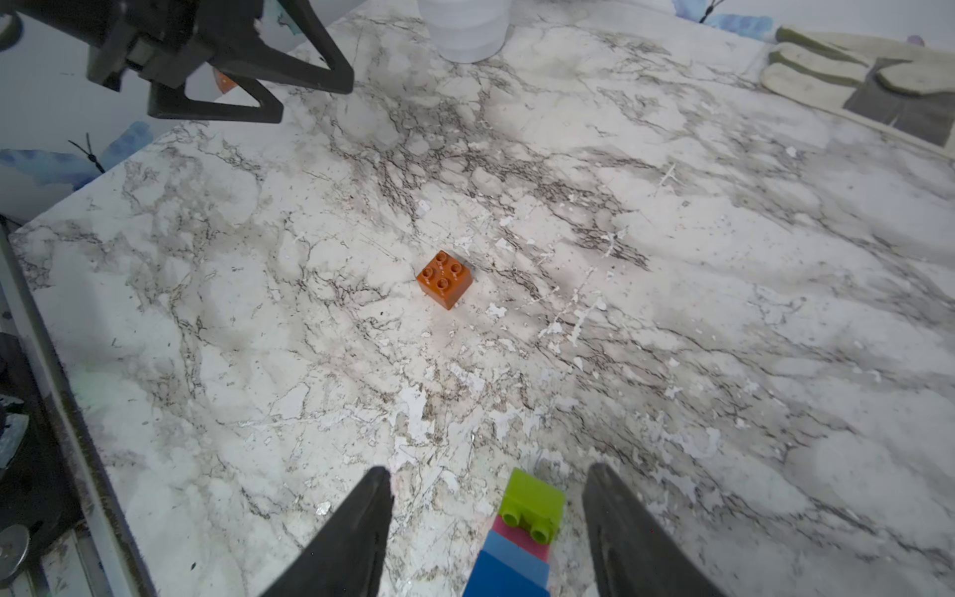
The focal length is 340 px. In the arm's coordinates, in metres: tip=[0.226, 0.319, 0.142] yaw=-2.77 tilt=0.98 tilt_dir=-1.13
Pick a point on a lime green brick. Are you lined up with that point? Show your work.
Lime green brick: at (532, 504)
Where the gripper would land if it went straight down: (499, 493)
Gap right in the picture ≈ 0.017 m
Gap up in the picture ≈ -0.005 m
Picture right, in the arm's axes = (cos(yaw), sin(yaw)) = (cos(-2.77), sin(-2.77)) = (-0.932, -0.363)
Picture up, in the arm's axes = (-sin(yaw), cos(yaw)) = (0.363, -0.932)
Move = gap right × picture right + gap up × picture up = 0.017 × (-0.932, -0.363) + (-0.005) × (0.363, -0.932) = (-0.018, -0.002) m
Goal = tip + move = (0.226, 0.319) + (-0.018, -0.002) = (0.208, 0.317) m
Length of the move = √((-0.018)² + (-0.002)²) = 0.018 m
Lined up (within 0.02 m)? 0.018 < 0.02, so yes
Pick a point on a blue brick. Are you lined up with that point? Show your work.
Blue brick: at (502, 577)
Where the gripper would land if it went straight down: (499, 493)
Gap right in the picture ≈ 0.003 m
Gap up in the picture ≈ -0.029 m
Picture right, in the arm's axes = (cos(yaw), sin(yaw)) = (cos(-2.77), sin(-2.77)) = (-0.932, -0.363)
Picture up, in the arm's axes = (-sin(yaw), cos(yaw)) = (0.363, -0.932)
Move = gap right × picture right + gap up × picture up = 0.003 × (-0.932, -0.363) + (-0.029) × (0.363, -0.932) = (-0.013, 0.026) m
Goal = tip + move = (0.226, 0.319) + (-0.013, 0.026) = (0.213, 0.345) m
Length of the move = √((-0.013)² + 0.026²) = 0.029 m
Lined up (within 0.02 m)? 0.029 ≥ 0.02, so no
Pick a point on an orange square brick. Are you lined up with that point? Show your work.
Orange square brick: at (445, 278)
Where the gripper would land if it went straight down: (499, 493)
Gap right in the picture ≈ -0.039 m
Gap up in the picture ≈ 0.135 m
Picture right, in the arm's axes = (cos(yaw), sin(yaw)) = (cos(-2.77), sin(-2.77)) = (-0.932, -0.363)
Picture up, in the arm's axes = (-sin(yaw), cos(yaw)) = (0.363, -0.932)
Move = gap right × picture right + gap up × picture up = -0.039 × (-0.932, -0.363) + 0.135 × (0.363, -0.932) = (0.085, -0.112) m
Goal = tip + move = (0.226, 0.319) + (0.085, -0.112) = (0.311, 0.207) m
Length of the move = √(0.085² + (-0.112)²) = 0.141 m
Lined up (within 0.02 m)? 0.141 ≥ 0.02, so no
